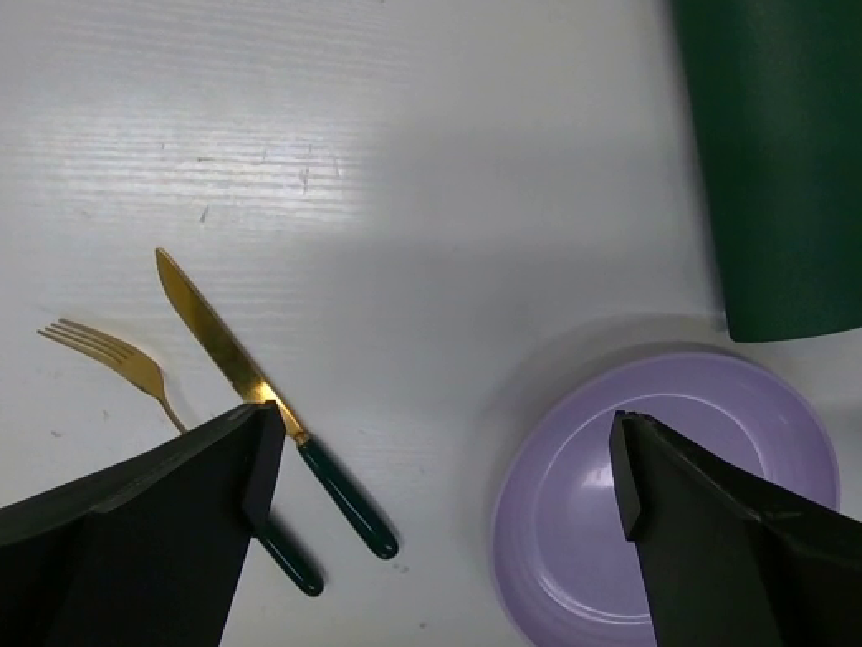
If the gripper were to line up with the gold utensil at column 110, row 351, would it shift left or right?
For the gold utensil at column 110, row 351, it's left.
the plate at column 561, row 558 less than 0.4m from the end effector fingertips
yes
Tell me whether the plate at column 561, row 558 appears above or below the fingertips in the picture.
In the picture, the plate at column 561, row 558 is below the fingertips.
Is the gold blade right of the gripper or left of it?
Easy: left.
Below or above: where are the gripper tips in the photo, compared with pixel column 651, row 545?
In the photo, the gripper tips are above pixel column 651, row 545.
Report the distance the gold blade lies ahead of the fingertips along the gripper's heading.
0.131m from the fingertips.
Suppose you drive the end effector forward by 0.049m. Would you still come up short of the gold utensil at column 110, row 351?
yes
